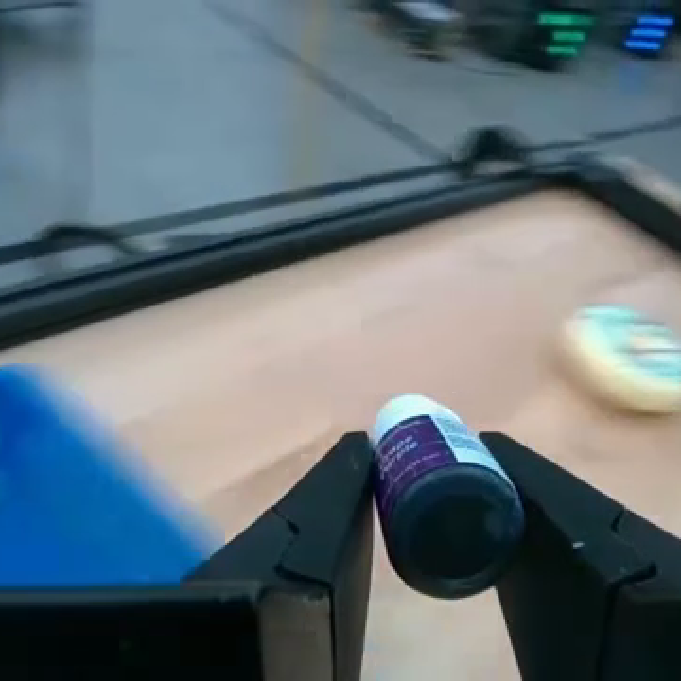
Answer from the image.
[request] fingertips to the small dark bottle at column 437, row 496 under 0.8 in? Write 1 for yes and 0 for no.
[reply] 0
